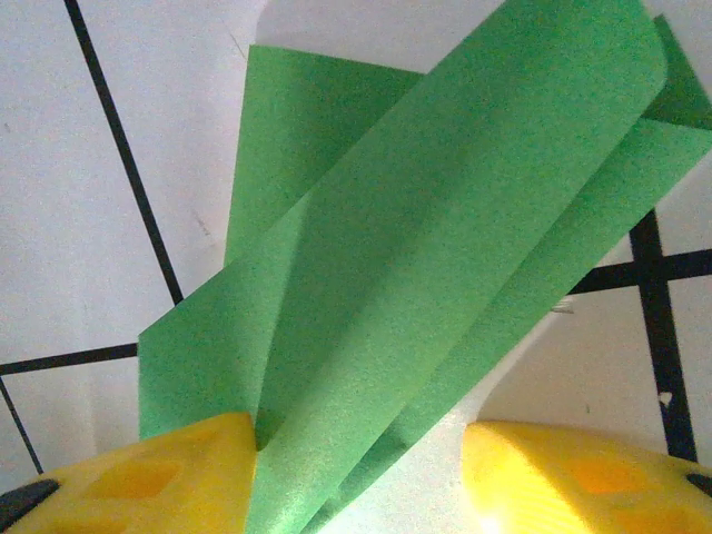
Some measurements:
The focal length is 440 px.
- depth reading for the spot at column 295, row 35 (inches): 3
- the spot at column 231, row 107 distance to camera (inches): 3
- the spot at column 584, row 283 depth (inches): 3
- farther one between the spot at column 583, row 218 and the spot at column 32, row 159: spot at column 32, row 159
